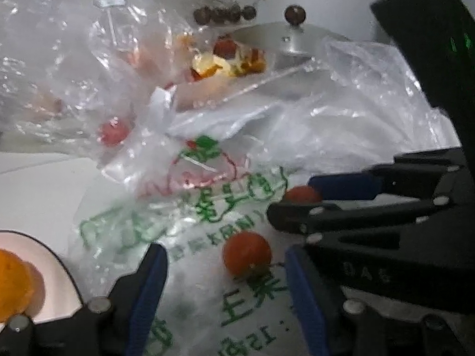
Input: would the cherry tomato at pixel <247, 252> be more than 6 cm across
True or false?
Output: false
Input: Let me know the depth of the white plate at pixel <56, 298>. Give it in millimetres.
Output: It's roughly 130 mm from the lens.
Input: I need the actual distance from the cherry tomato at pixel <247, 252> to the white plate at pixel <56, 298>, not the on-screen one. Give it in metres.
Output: Just about 0.112 m.
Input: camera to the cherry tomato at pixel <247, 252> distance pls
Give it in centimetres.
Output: I'd say 15.0 cm.
